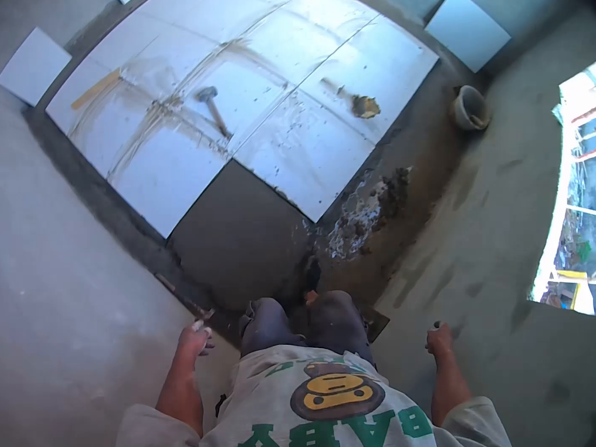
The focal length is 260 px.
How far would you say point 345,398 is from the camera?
0.753 feet

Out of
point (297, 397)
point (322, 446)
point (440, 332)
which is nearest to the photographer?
point (322, 446)

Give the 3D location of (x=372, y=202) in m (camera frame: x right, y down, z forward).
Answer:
(0.375, -0.108, 1.265)

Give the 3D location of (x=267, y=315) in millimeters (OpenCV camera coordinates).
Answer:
(-80, 254, 682)

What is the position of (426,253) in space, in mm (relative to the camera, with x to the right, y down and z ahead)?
(598, 129, 1094)

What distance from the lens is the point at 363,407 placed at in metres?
0.21

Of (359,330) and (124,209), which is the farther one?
(124,209)

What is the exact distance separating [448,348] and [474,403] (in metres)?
0.22

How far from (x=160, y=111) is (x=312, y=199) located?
923 millimetres

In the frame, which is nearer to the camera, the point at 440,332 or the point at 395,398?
the point at 395,398

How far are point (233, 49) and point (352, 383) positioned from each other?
1599 mm

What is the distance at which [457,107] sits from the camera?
1235 millimetres

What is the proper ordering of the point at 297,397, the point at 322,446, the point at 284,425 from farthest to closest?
1. the point at 297,397
2. the point at 284,425
3. the point at 322,446

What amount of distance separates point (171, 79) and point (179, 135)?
1.283 ft

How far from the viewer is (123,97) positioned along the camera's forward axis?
1133 millimetres

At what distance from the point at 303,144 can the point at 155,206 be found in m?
0.78

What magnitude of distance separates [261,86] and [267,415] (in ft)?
4.50

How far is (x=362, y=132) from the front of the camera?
1.25 meters

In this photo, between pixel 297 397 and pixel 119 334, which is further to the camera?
pixel 119 334

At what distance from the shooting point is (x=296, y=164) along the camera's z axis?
121.3 centimetres

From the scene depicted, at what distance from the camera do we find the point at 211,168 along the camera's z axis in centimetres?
115.2

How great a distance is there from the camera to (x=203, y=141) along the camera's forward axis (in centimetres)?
116.3

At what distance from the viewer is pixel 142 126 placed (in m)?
1.14
